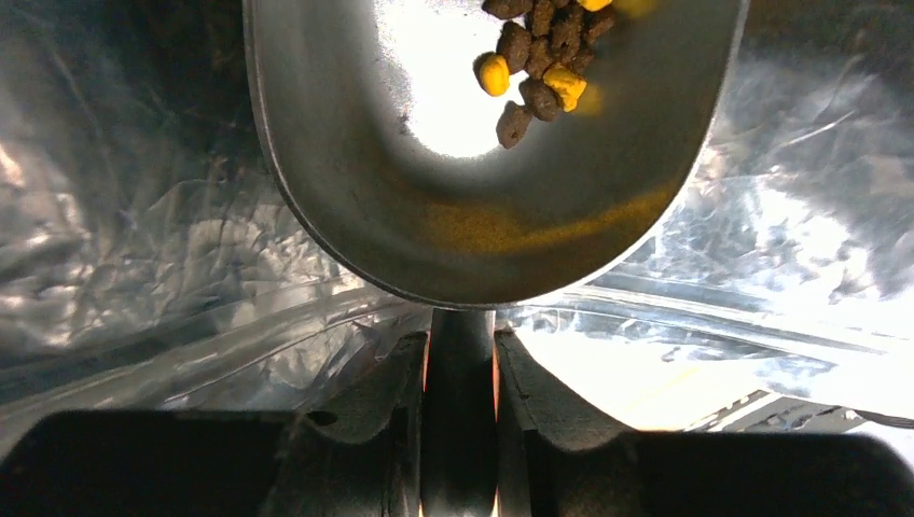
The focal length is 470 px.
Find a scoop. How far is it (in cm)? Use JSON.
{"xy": [471, 223], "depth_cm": 13.3}
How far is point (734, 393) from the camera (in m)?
0.29
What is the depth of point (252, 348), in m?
0.20
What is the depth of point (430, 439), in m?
0.10
